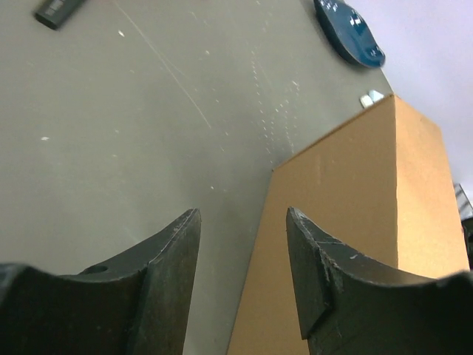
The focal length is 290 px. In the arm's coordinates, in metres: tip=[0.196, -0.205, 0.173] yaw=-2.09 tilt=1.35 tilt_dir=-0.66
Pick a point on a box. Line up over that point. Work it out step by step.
Box: at (372, 181)
Going straight down, the gripper lands at: (156, 259)
Error right in the image ≈ 0.113 m
Error up in the image ≈ 0.044 m
Image right, in the arm's axes = (cos(yaw), sin(yaw)) = (cos(-2.09), sin(-2.09)) = (-0.496, -0.868)
Image up, in the arm's axes = (-sin(yaw), cos(yaw)) = (0.868, -0.496)
Move = error right * image right + error up * image up = 0.113 * (-0.496, -0.868) + 0.044 * (0.868, -0.496) = (-0.018, -0.120) m
Goal = tip + move = (0.196, -0.205) + (-0.018, -0.120) = (0.178, -0.325) m
Length of the move = sqrt((-0.018)^2 + (-0.120)^2) = 0.121 m
Already lined up (within 0.02 m)? 0.121 >= 0.02, so no
